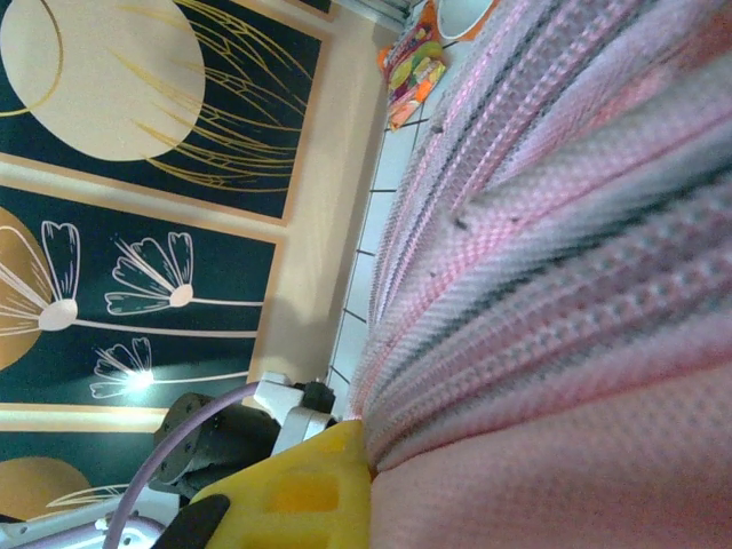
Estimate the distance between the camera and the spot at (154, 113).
66.7 centimeters

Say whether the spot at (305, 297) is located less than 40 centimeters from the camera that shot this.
no

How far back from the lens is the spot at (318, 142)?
77.9 centimeters

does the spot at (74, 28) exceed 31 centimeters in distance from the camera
yes

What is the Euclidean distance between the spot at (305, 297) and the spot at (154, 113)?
37.8 centimeters

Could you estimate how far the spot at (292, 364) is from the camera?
83.0 centimeters

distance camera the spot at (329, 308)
83.9 centimeters

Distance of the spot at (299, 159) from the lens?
77.1 centimeters

